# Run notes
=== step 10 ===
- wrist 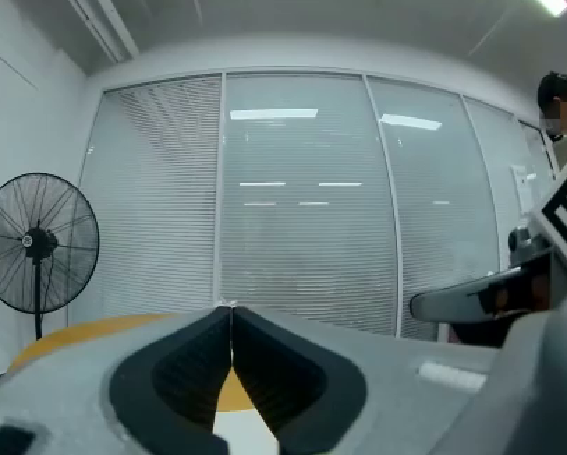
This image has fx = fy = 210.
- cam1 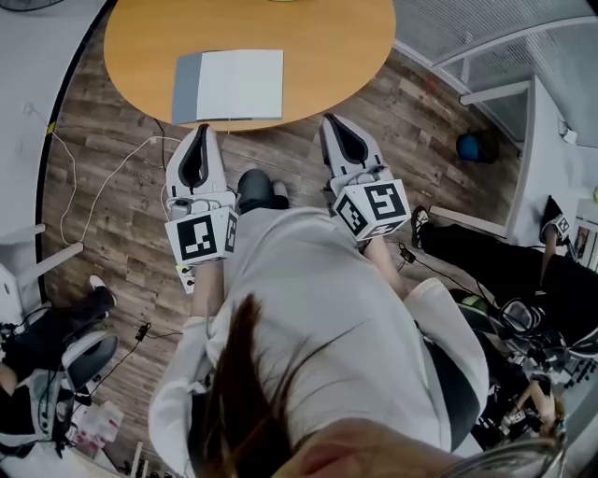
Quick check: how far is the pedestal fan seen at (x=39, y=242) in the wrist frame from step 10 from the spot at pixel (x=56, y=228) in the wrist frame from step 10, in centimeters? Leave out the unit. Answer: 12.3
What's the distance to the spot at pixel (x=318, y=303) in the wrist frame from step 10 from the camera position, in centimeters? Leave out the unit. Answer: 119.0
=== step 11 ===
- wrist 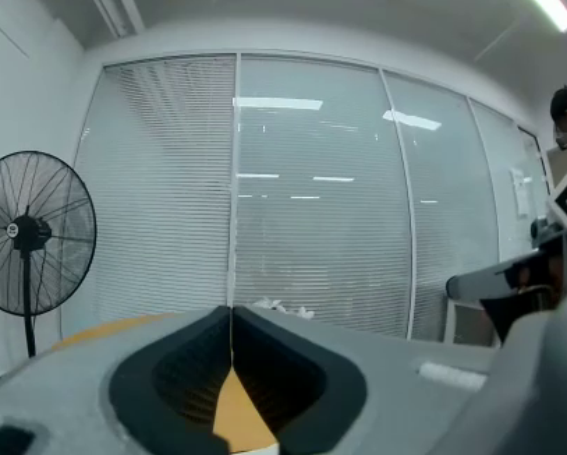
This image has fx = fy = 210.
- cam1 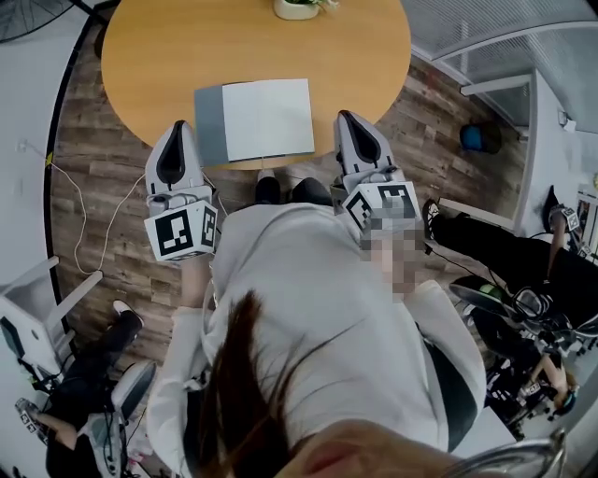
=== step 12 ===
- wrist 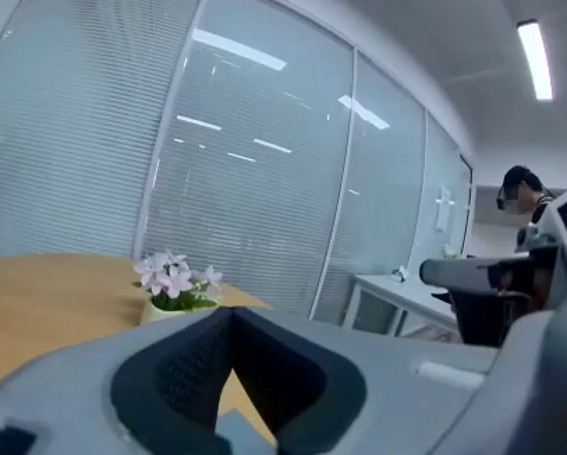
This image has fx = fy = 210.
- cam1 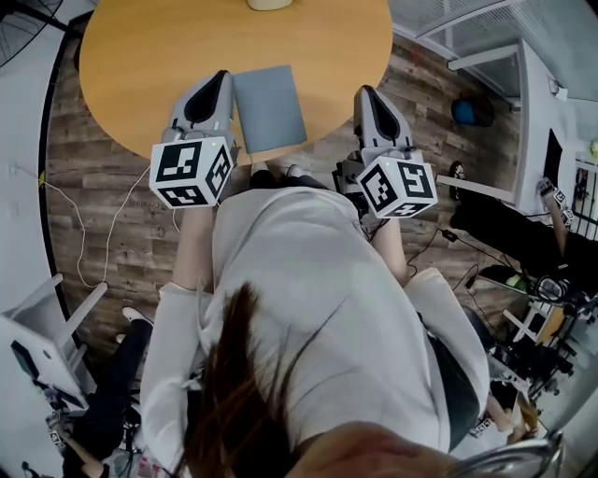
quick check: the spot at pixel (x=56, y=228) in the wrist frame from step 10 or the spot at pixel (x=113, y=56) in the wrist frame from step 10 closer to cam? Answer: spot at pixel (x=56, y=228) in the wrist frame from step 10
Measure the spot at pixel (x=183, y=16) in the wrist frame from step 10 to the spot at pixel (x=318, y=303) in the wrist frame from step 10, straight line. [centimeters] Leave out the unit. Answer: 271.1
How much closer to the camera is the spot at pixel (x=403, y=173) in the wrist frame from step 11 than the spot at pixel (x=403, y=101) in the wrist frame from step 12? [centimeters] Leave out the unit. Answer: 32.9
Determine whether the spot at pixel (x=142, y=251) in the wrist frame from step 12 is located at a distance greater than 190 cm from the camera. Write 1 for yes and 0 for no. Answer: 0
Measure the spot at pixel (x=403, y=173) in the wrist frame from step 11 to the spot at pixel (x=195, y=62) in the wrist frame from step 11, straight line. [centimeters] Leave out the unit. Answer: 158.1
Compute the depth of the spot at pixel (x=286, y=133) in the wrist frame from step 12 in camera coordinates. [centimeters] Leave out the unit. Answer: 108.8
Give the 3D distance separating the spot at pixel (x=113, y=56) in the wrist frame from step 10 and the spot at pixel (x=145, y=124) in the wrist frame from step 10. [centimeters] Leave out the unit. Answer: 89.6
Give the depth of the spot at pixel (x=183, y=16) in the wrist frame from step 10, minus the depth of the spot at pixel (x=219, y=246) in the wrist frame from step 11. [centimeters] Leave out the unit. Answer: 23.9
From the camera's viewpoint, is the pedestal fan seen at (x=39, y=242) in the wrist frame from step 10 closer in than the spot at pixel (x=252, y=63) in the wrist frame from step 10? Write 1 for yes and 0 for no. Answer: 1
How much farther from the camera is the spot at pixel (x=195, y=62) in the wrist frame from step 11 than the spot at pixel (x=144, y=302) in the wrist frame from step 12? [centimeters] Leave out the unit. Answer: 60.8
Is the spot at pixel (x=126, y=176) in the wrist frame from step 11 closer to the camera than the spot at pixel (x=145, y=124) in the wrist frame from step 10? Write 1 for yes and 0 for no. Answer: 1
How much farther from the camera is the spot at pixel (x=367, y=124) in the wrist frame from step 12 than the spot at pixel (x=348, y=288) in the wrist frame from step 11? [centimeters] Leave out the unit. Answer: 23.1
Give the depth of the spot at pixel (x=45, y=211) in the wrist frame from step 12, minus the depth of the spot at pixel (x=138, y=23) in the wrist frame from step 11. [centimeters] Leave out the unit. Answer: -37.2
